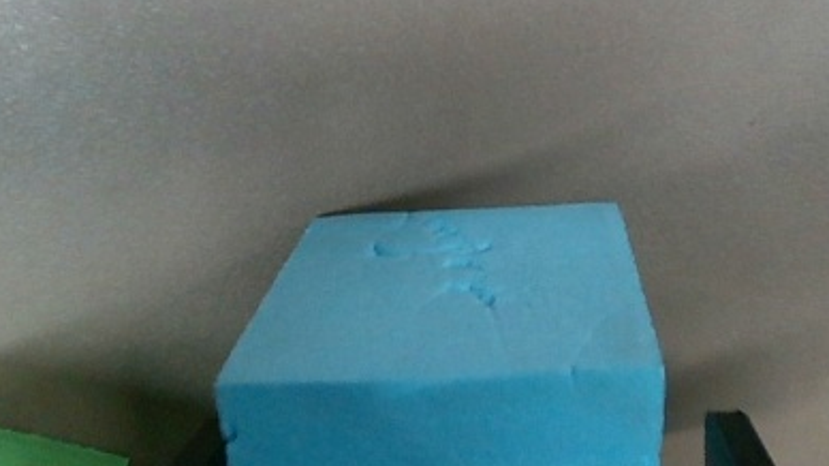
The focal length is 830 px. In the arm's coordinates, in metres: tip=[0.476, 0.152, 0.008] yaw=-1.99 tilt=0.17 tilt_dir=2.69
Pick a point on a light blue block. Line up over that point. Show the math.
Light blue block: pixel (445, 456)
Spot straight below the gripper: (478, 428)
Error right in the picture ≈ -0.002 m
Error up in the picture ≈ 0.029 m (measured in the arm's xy plane; from this camera angle, the point appears below the landing spot)
Picture right, in the arm's axes = (cos(yaw), sin(yaw)) = (cos(-1.99), sin(-1.99)) = (-0.407, -0.913)
Picture up, in the arm's axes = (-sin(yaw), cos(yaw)) = (0.913, -0.407)
Move = error right × picture right + error up × picture up = -0.002 × (-0.407, -0.913) + 0.029 × (0.913, -0.407) = (0.027, -0.010) m
Goal = tip + move = (0.476, 0.152) + (0.027, -0.010) = (0.503, 0.142) m
Length of the move = √(0.027² + (-0.010)²) = 0.029 m
Lined up already (within 0.02 m)? 0.029 ≥ 0.02, so no
